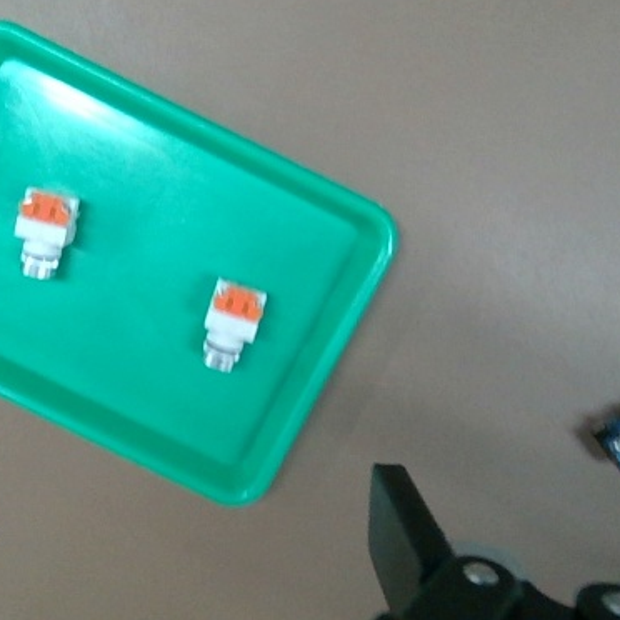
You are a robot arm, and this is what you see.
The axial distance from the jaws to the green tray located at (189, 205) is 32.9 centimetres.
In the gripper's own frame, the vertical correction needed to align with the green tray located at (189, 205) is 7.1 centimetres up.
